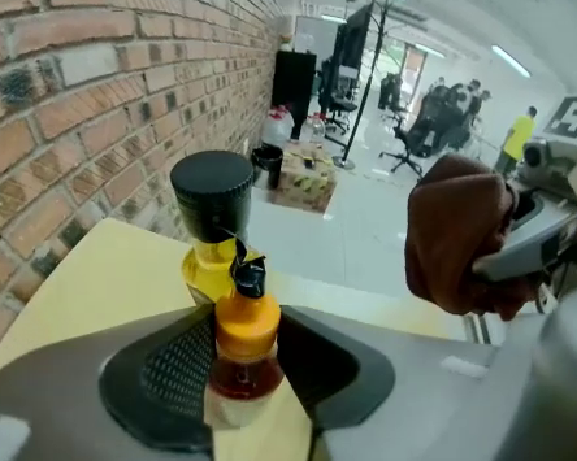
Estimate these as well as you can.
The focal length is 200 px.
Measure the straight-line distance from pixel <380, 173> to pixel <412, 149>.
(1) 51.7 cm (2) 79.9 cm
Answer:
(1)
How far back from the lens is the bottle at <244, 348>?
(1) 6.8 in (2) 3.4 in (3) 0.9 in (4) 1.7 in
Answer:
(2)
